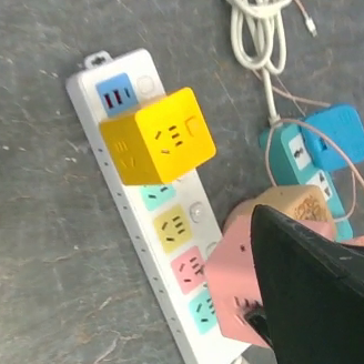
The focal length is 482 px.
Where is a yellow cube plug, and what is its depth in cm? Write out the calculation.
Position in the image: (159, 135)
Edges: (114, 161), (206, 123)
Size in pixels = sqrt((206 - 114)**2 + (161 - 123)**2) = 100 px
True size ~ 8.0 cm
Depth = focal length * true size / size in pixels = 482 * 8.0 / 100 = 38.6 cm
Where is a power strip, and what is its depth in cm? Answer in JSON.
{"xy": [141, 81], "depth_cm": 41.9}
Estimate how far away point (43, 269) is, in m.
0.396
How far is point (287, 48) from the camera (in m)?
0.561
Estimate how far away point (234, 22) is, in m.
0.501
